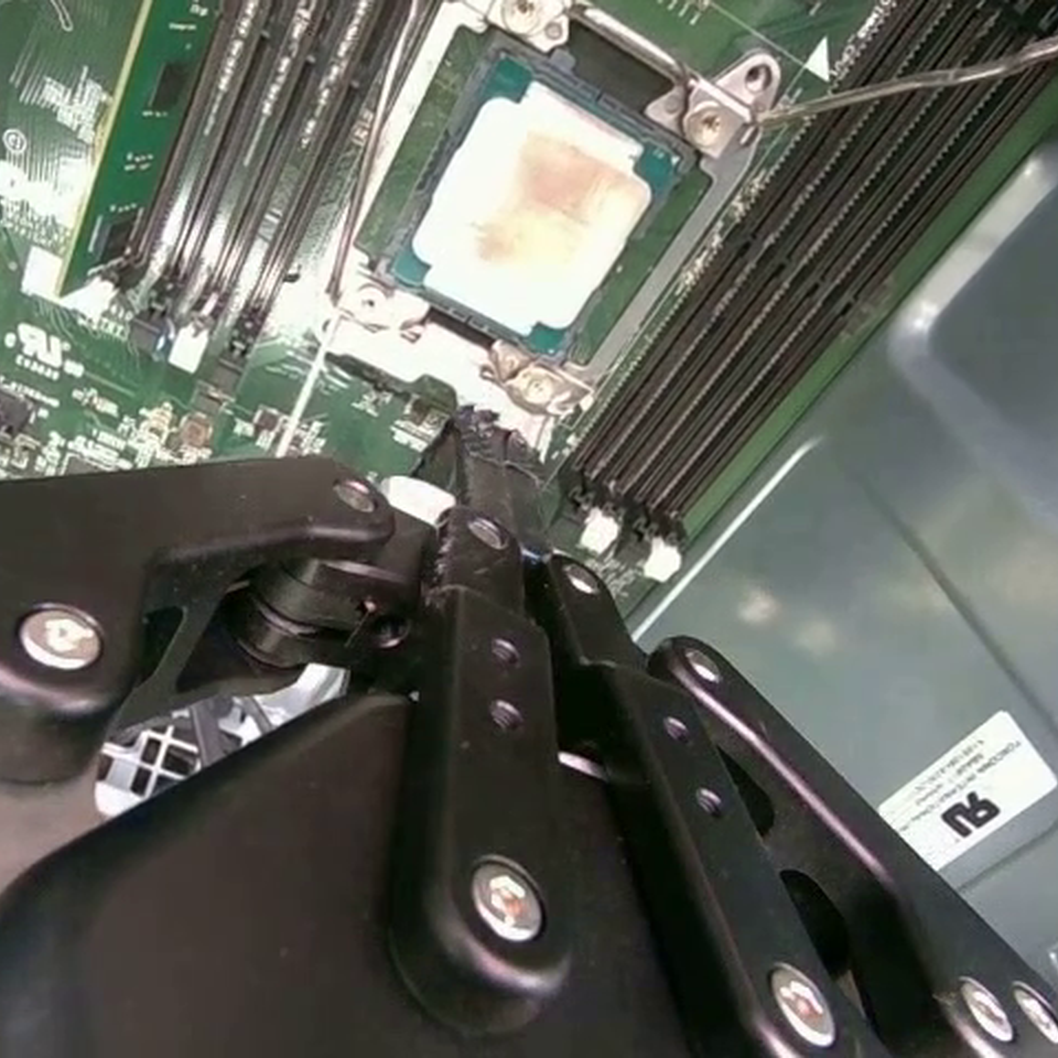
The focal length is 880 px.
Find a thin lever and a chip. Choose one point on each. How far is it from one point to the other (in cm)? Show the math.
Thin lever: at (951, 80), depth ~ 17.8 cm
Chip: at (543, 186), depth ~ 19.0 cm
Difference across the image ~ 8.4 cm
Depth difference = 19.0 - 17.8 = 1.2 cm
Total distance = sqrt(difference across the image**2 + depth difference**2) = sqrt(8.4**2 + 1.2**2) = 8.5 cm
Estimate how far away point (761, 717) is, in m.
0.114
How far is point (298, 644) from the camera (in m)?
0.110
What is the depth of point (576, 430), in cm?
23.2
